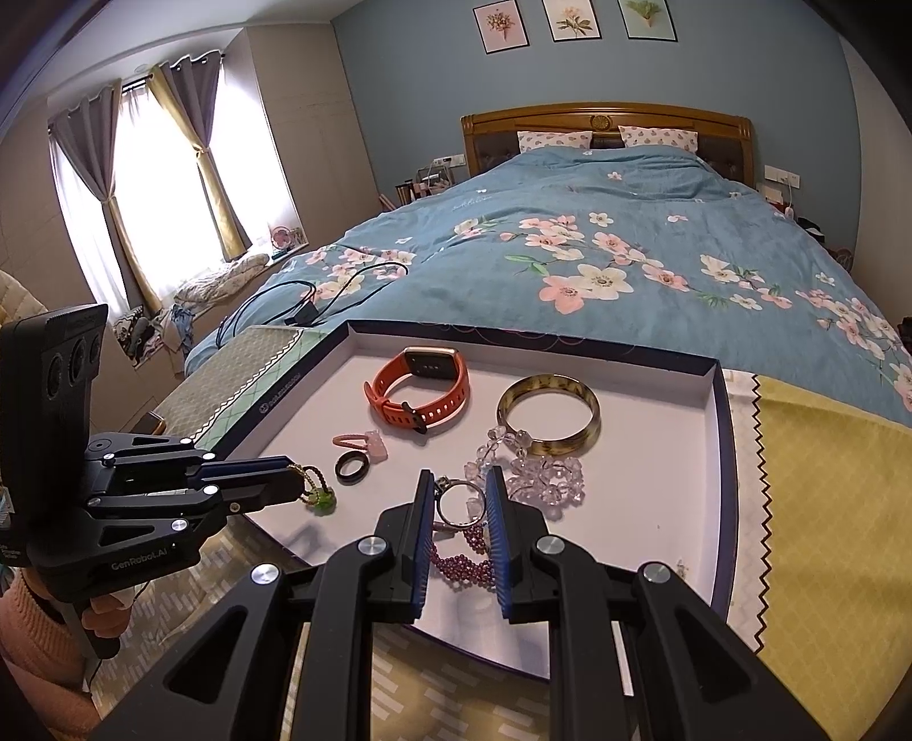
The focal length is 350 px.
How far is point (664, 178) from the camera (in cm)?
110.2
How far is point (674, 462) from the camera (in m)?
0.163
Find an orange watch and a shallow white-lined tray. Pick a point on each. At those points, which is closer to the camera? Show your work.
Orange watch: pixel (444, 363), depth ≈ 24.1 cm
Shallow white-lined tray: pixel (650, 469), depth ≈ 16.4 cm
Comparison: 16.4 < 24.1
Closer: shallow white-lined tray
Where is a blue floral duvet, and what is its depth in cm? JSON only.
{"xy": [634, 245], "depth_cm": 60.3}
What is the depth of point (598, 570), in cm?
6.8
